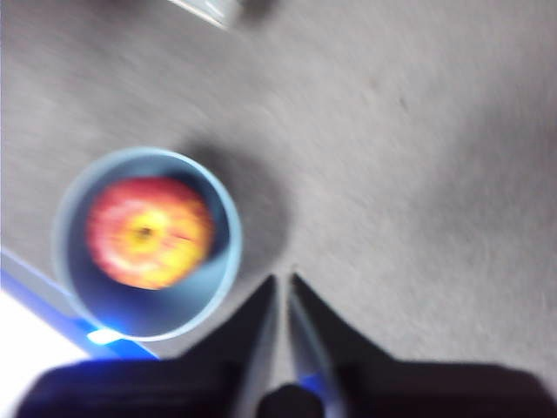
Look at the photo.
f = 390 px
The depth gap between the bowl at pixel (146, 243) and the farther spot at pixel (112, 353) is seven centimetres.
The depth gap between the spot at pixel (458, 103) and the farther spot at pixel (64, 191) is four centimetres.
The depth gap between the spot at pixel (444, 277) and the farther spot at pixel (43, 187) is five centimetres.
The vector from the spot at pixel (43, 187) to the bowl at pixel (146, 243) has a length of fourteen centimetres.
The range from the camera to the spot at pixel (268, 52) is thirty centimetres.
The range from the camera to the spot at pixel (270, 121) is twenty-nine centimetres.
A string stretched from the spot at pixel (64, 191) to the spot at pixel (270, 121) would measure eighteen centimetres.
